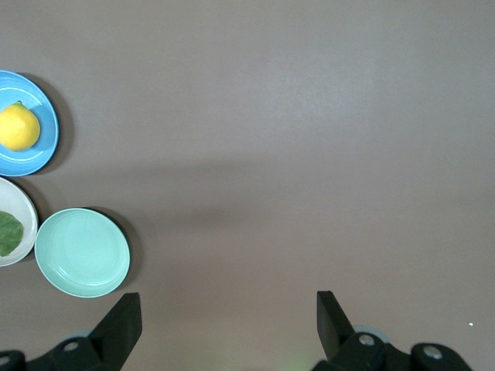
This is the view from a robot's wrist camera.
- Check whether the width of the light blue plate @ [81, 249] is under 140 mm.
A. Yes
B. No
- B. No
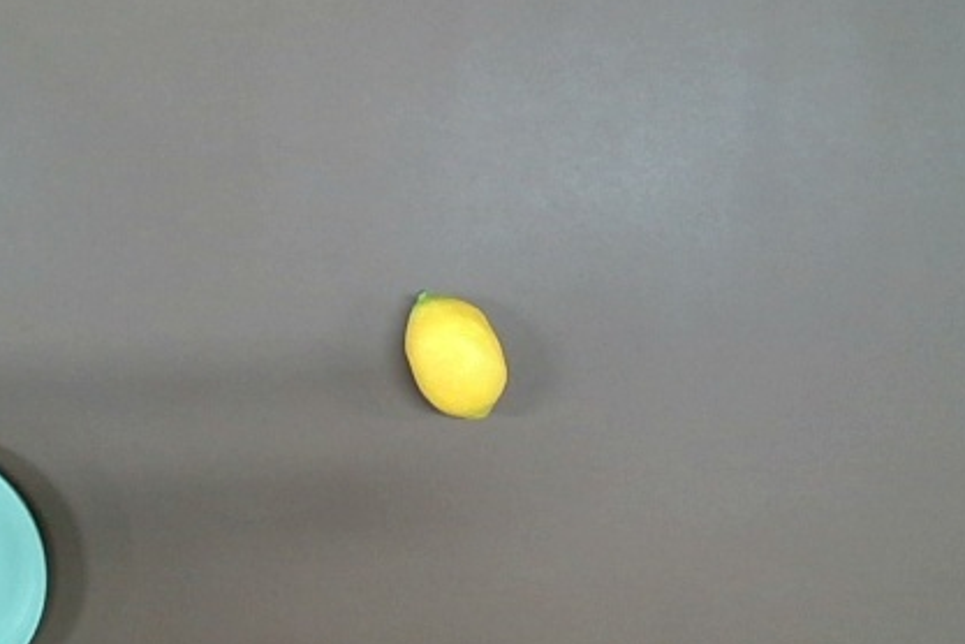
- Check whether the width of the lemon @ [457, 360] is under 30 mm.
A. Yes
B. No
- B. No
